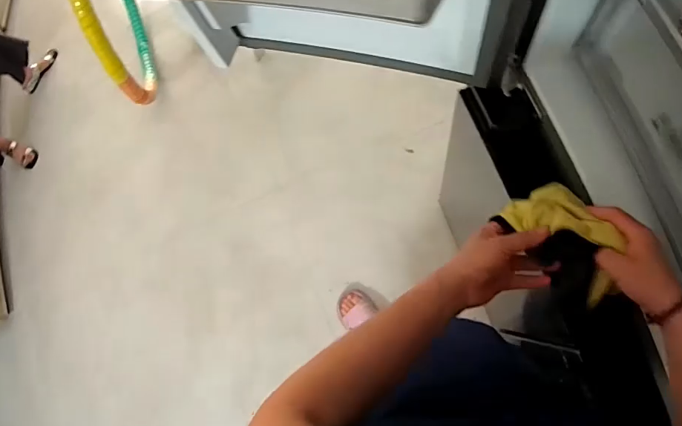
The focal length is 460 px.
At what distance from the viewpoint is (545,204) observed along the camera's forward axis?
458 millimetres

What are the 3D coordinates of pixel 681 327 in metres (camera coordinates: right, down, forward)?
(0.312, 0.115, 0.333)

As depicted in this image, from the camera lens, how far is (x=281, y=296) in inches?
57.00

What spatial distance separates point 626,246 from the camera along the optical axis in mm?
398

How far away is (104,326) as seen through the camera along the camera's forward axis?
1501mm

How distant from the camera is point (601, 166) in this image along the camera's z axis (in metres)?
0.51

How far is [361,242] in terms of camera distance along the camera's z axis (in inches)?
57.76

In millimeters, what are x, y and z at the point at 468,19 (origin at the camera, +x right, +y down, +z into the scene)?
(130, -207, 444)

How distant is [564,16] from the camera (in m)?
0.44

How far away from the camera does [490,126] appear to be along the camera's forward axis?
0.61m

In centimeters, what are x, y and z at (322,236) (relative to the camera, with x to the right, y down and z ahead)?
(-6.1, 7.6, 146.6)

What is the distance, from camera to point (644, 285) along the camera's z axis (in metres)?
0.36
